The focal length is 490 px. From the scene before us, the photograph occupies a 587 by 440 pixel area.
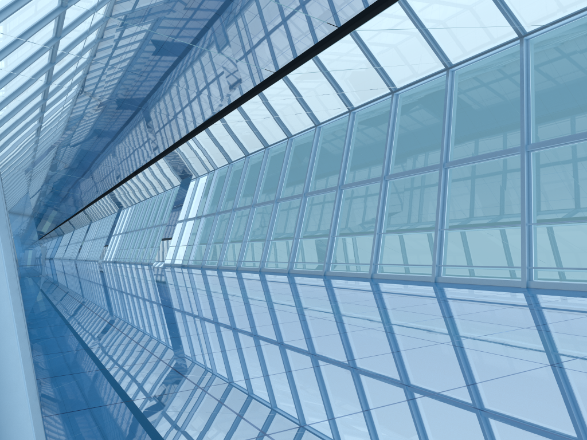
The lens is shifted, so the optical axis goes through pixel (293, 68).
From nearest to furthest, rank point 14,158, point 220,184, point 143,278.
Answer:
point 143,278 → point 14,158 → point 220,184

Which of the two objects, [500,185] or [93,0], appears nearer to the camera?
[93,0]

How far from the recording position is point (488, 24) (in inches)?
317

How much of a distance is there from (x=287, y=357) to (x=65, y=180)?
2120 cm

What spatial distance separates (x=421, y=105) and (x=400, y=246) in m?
15.3

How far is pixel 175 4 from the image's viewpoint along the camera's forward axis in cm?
661

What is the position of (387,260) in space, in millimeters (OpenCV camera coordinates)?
(8154, 16674, 42226)

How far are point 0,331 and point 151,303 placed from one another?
7396mm

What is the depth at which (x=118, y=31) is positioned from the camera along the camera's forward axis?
7581mm

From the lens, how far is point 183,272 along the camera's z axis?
57.3ft

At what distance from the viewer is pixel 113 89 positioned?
10.1 m

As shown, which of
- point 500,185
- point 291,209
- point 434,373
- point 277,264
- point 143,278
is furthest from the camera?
point 500,185

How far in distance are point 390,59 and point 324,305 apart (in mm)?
4344

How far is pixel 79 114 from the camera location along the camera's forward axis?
1208 cm

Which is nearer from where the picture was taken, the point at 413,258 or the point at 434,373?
the point at 434,373

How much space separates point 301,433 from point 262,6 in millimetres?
4869

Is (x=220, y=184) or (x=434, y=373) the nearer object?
(x=434, y=373)

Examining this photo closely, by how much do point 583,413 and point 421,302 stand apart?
14.4ft

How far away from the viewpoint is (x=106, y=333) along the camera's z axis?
17.0 feet

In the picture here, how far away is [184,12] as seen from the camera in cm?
679

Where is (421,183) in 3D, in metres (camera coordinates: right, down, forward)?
(12.58, 11.27, 47.89)

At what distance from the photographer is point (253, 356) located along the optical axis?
3.79m

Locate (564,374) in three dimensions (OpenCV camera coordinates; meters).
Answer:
(1.63, 1.84, 2.92)
